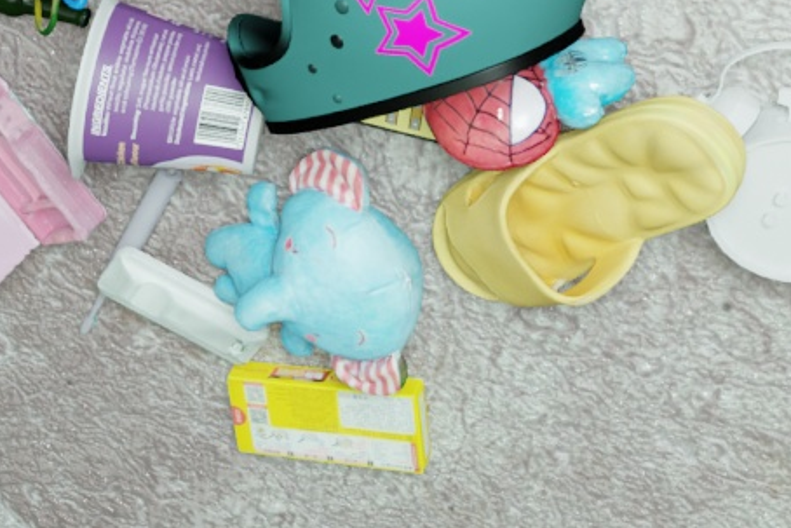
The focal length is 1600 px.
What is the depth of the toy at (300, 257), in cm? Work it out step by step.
Opposite edges: (253, 185), (397, 390)
True size across the view ≈ 17.8 cm
Size in pixels = √((397 − 253)² + (390 − 185)²) = 251 px
Depth = focal length × true size / size in pixels = 1600 × 17.8 / 251 = 113.5 cm
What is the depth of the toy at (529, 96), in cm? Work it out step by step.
Opposite edges: (442, 148), (631, 68)
True size across the view ≈ 12.8 cm
Size in pixels = √((631 − 442)² + (148 − 68)²) = 205 px
Depth = focal length × true size / size in pixels = 1600 × 12.8 / 205 = 99.9 cm
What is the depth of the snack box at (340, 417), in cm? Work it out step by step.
Opposite edges: (229, 404), (427, 427)
True size across the view ≈ 15.4 cm
Size in pixels = √((427 − 229)² + (427 − 404)²) = 199 px
Depth = focal length × true size / size in pixels = 1600 × 15.4 / 199 = 123.8 cm
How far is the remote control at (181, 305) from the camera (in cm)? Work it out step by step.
Opposite edges: (107, 266), (261, 345)
True size across the view ≈ 13.2 cm
Size in pixels = √((261 − 107)² + (345 − 266)²) = 173 px
Depth = focal length × true size / size in pixels = 1600 × 13.2 / 173 = 122.1 cm
